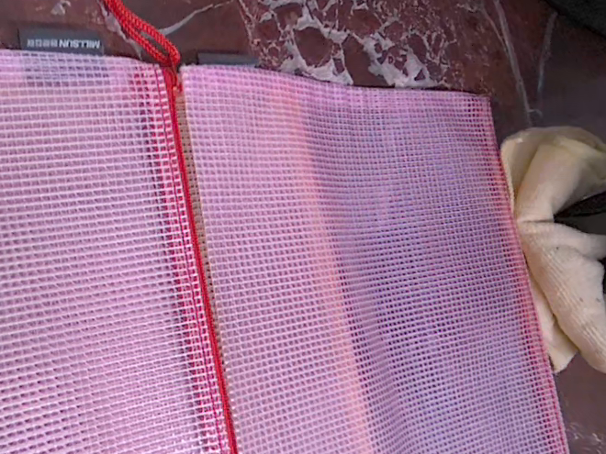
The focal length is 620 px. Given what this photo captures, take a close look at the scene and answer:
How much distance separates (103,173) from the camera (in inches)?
9.09

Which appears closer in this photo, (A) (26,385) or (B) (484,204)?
(A) (26,385)

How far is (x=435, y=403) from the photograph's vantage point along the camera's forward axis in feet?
1.158

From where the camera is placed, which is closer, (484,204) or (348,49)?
(348,49)

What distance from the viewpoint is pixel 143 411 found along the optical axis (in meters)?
0.224

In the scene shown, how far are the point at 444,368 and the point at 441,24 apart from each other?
195mm

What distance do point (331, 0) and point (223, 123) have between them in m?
0.112

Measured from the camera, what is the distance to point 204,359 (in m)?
0.250

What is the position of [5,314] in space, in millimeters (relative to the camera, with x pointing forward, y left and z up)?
(191, 100, -27)

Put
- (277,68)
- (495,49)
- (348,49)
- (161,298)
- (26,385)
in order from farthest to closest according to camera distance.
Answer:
1. (495,49)
2. (348,49)
3. (277,68)
4. (161,298)
5. (26,385)

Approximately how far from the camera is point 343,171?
337 millimetres

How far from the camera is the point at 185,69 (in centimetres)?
27.2

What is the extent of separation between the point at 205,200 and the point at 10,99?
9.2 cm

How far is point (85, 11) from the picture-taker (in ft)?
0.801

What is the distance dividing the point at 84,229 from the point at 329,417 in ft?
0.467

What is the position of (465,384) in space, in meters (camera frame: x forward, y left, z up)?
(0.375, -0.080, -0.081)

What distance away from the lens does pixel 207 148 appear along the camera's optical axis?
0.894 ft

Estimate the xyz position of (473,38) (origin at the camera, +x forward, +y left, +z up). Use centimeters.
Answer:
(45.3, -9.5, 10.8)

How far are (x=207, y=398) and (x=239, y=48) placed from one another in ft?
0.506

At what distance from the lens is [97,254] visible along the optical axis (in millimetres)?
223

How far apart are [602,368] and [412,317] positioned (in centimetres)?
15.4

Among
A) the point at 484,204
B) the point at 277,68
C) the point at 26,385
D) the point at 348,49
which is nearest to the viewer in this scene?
the point at 26,385

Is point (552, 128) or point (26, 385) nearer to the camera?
point (26, 385)
